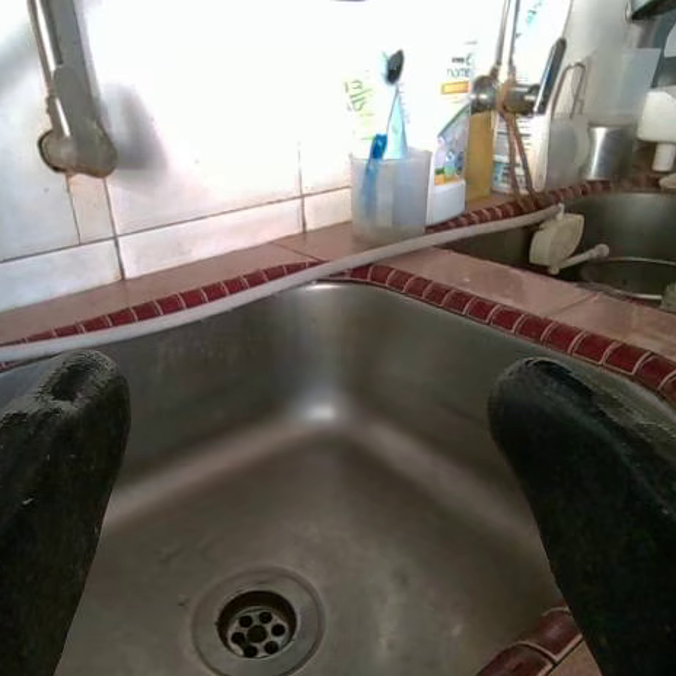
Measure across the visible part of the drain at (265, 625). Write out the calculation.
Actual span: about 8.2 cm
Opposite edges: (194, 625), (321, 625)
Apparent span = 321 - 194 = 127 px
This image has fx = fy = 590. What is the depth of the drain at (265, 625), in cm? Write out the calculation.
Distance = focal length * actual span / apparent span = 590 * 8.2 / 127 = 38.1 cm
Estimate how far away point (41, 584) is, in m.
0.069
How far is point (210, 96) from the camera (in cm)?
48.4
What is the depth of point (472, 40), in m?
0.538
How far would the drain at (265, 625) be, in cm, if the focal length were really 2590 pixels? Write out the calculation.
Distance = focal length * actual span / apparent span = 2590 * 8.2 / 127 = 167.2 cm
